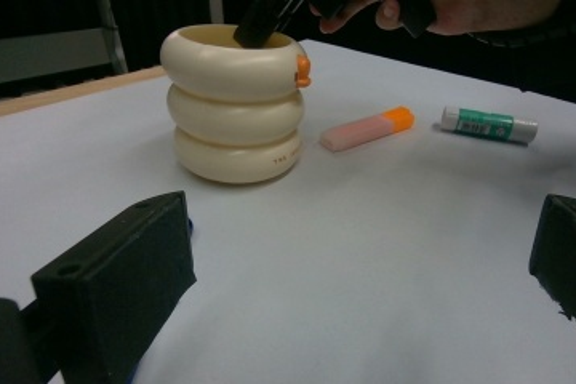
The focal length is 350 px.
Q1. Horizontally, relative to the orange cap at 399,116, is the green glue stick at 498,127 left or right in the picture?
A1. right

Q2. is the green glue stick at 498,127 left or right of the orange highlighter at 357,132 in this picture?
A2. right

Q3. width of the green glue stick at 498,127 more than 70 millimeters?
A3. no

